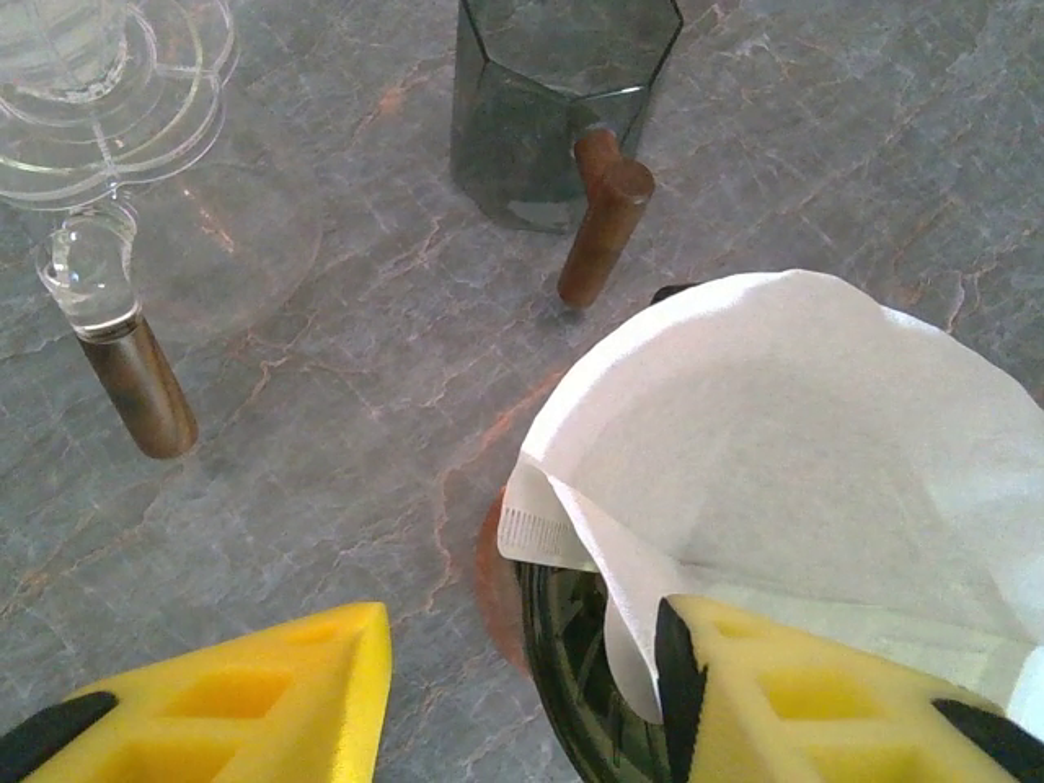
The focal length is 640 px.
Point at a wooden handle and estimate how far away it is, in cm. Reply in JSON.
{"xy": [617, 183], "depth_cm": 22.3}
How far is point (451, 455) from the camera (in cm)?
28.7
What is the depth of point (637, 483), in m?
0.14
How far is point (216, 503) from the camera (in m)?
0.27
